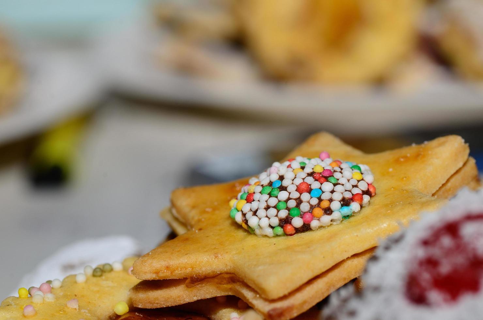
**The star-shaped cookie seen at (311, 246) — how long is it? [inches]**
about 2.0 in

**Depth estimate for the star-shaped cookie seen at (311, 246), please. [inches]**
about 4.3 in

